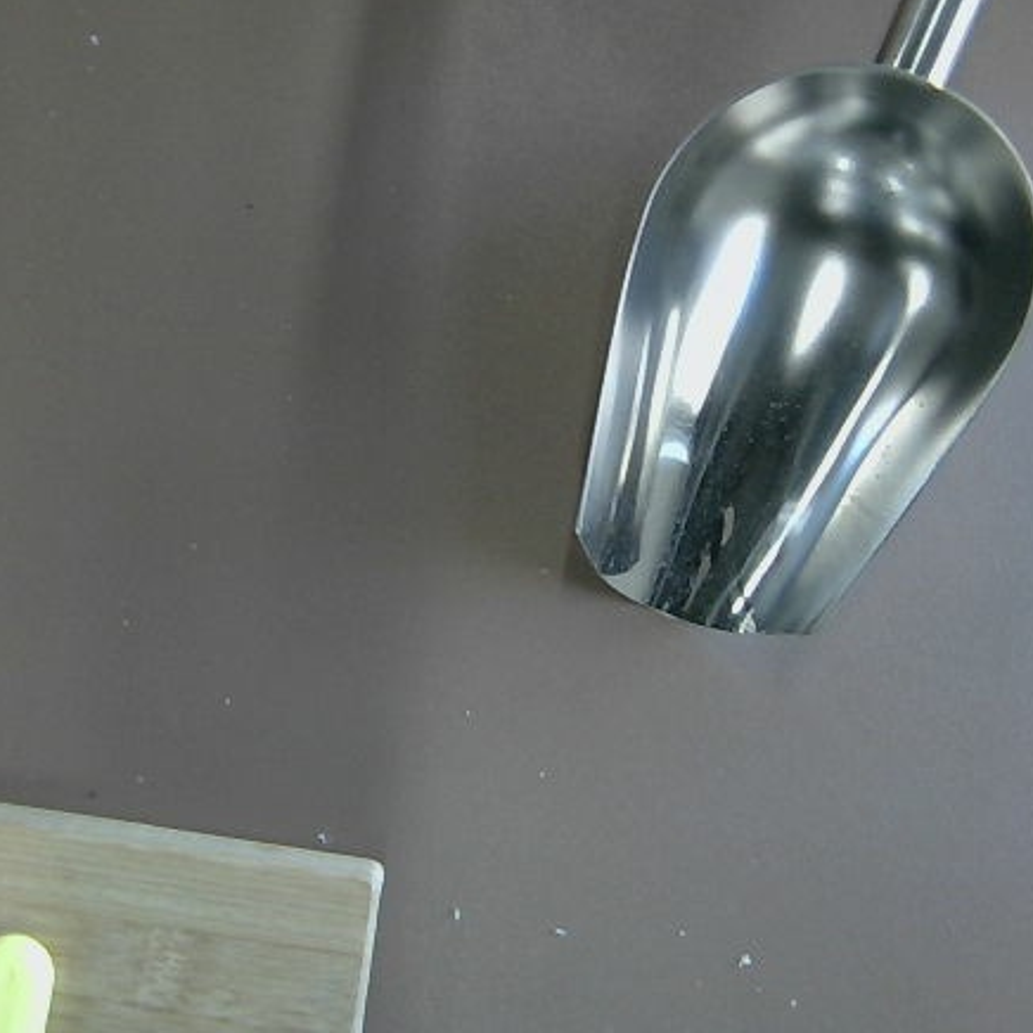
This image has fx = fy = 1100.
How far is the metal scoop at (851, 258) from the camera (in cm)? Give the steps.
True span ≈ 9.5 cm
Endpoints: (648, 204), (1028, 305)
Span in pixels = √((1028 − 648)² + (305 − 204)²) = 393 px
Depth = focal length × true span / span in pixels = 1100 × 9.5 / 393 = 26.6 cm
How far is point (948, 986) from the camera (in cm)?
30.4
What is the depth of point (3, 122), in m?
0.31
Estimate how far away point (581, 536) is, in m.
0.29
